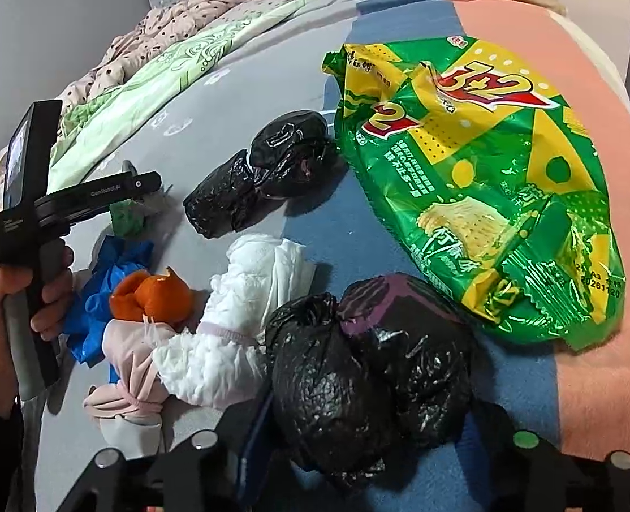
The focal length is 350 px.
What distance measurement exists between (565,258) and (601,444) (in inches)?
2.71

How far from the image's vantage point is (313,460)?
0.285 feet

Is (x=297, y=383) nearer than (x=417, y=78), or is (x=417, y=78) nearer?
(x=297, y=383)

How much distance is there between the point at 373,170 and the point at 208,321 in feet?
0.302

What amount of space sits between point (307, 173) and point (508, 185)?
0.105 meters

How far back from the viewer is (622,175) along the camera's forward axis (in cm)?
13.2

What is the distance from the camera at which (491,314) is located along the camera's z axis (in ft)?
0.297

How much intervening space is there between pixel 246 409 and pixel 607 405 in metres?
0.124

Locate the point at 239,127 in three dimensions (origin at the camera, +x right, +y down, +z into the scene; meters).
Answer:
(-0.077, -0.127, 0.323)

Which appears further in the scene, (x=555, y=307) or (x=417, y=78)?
(x=417, y=78)

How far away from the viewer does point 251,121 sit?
318 millimetres

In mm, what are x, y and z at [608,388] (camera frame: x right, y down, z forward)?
(104, 47, 85)

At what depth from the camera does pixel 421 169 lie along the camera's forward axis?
13.1cm

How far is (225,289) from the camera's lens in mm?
141

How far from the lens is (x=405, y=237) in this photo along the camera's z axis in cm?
12.2

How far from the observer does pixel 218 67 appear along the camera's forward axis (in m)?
0.517

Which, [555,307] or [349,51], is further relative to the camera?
[349,51]

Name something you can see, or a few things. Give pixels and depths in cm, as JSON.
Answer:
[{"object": "knotted black plastic bag", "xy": [364, 369], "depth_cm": 9.1}, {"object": "blue glove", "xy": [109, 267], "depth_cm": 24.0}, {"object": "orange peel", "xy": [155, 298], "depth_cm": 17.0}]
